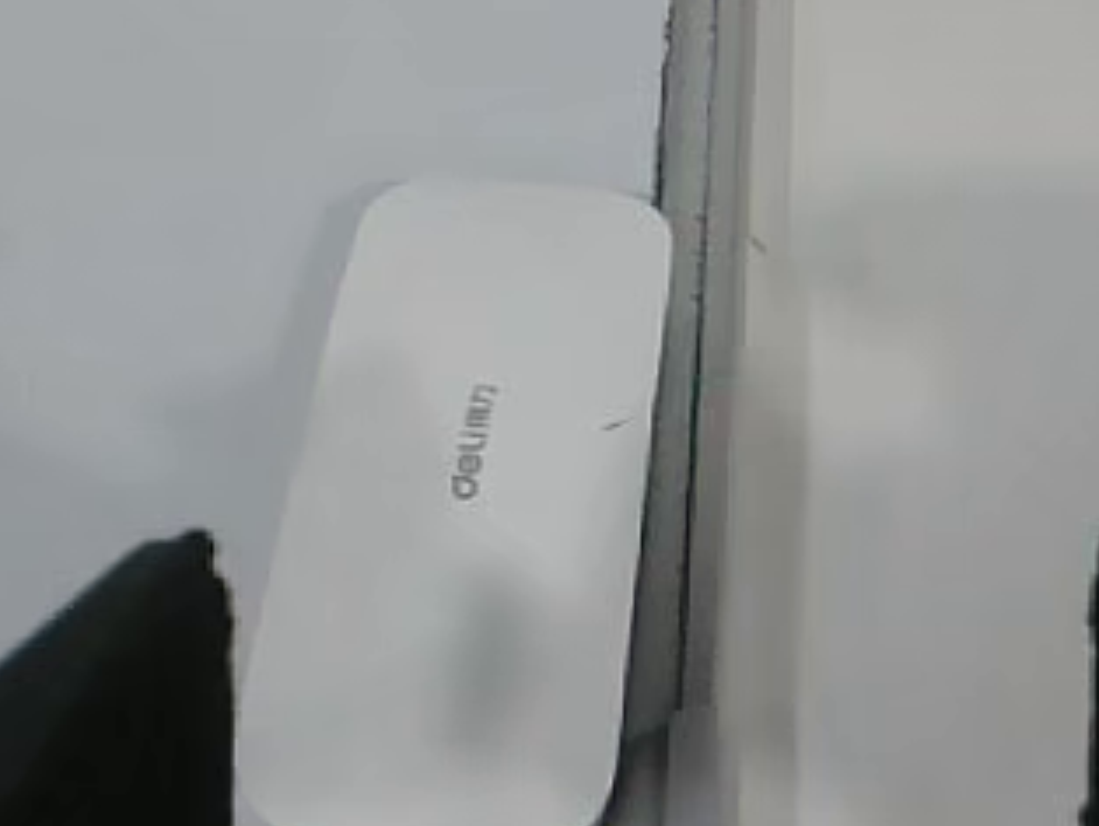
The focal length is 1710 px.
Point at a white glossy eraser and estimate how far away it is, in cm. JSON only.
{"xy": [432, 694], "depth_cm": 27.6}
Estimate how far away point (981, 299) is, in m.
0.37
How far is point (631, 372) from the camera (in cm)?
30.8
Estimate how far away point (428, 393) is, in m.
0.30
